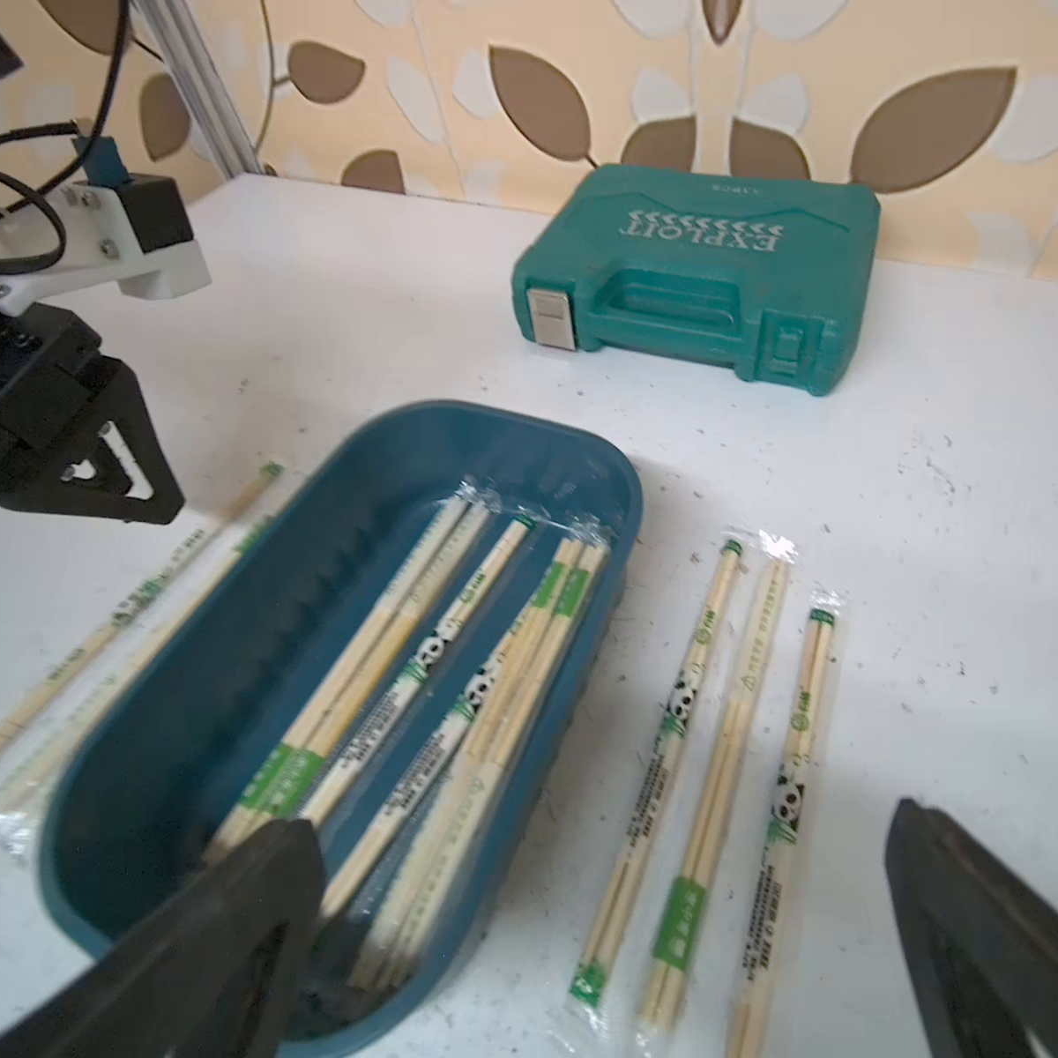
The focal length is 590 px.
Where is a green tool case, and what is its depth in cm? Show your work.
Location: (711, 270)
Opposite edges: (542, 235), (865, 295)
Size in the image = sqrt((865 - 542)^2 + (295 - 235)^2) = 329 px
Actual size: about 23.7 cm
Distance = focal length * actual size / size in the image = 590 * 23.7 / 329 = 42.5 cm
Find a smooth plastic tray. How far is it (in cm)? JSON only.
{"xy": [147, 791], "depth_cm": 24.5}
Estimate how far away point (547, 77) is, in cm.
54.8
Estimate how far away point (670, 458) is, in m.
0.381
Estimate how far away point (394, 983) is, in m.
0.219
